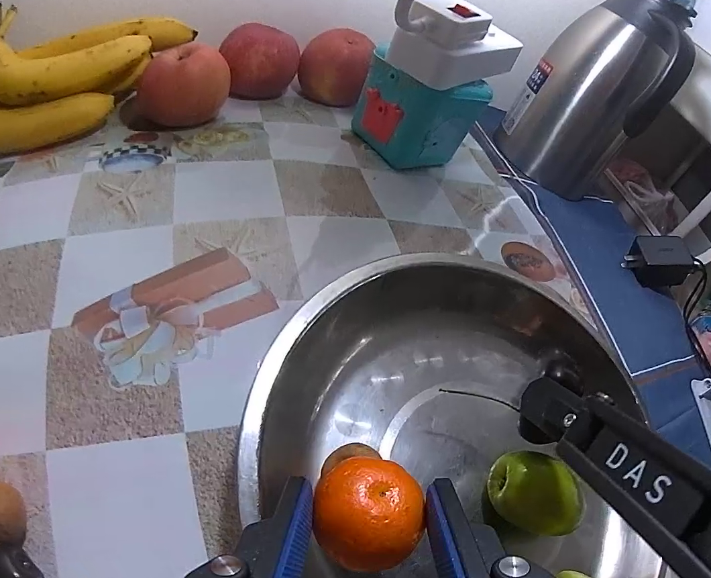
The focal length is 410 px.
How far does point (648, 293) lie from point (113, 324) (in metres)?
0.458

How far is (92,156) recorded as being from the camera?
24.2 cm

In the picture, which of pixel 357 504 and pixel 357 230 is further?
pixel 357 230

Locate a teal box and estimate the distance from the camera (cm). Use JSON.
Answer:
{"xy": [418, 115], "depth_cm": 28.1}

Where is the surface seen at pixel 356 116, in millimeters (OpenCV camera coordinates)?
(0, -147, 328)

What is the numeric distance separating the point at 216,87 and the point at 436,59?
0.155 m

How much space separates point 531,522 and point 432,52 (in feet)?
0.875

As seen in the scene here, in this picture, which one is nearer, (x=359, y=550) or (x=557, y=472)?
(x=359, y=550)

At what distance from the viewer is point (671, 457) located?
0.183ft

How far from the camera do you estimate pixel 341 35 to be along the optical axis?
13.10 inches

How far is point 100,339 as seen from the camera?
0.167 metres

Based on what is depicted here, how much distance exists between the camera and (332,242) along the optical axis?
243 millimetres

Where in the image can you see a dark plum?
(16, 575)

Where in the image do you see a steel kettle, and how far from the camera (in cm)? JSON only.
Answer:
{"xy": [593, 102], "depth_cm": 33.2}

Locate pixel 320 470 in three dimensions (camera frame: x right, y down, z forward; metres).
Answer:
(-0.015, 0.075, 0.159)

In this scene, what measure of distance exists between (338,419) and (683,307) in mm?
458

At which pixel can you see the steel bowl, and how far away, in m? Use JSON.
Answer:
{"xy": [291, 350], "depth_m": 0.157}

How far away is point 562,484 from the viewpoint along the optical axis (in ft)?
0.484

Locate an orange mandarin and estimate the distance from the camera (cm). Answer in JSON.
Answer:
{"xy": [369, 513], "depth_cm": 9.9}

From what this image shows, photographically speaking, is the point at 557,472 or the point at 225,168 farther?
the point at 225,168

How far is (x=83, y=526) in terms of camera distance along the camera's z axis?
4.59 inches

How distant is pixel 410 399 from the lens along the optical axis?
19.5cm
